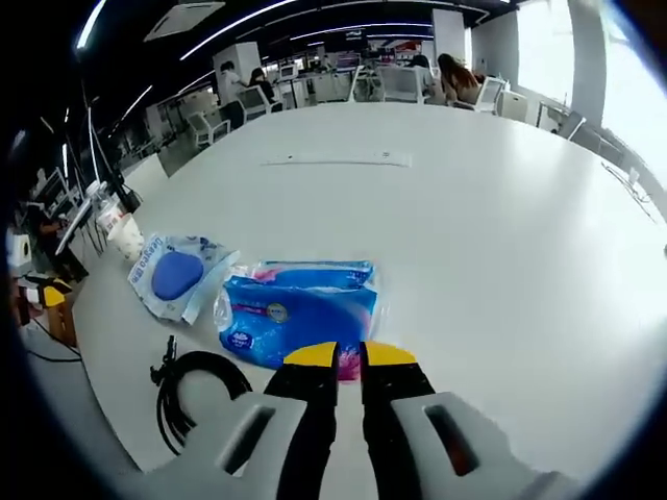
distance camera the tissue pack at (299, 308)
about 167 mm

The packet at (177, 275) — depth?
about 222 mm

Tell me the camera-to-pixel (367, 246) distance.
about 231 mm

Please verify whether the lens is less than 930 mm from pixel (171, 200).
yep

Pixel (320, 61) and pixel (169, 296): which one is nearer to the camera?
pixel (169, 296)

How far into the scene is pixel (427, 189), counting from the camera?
about 290 mm

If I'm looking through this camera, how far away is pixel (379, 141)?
about 435 mm

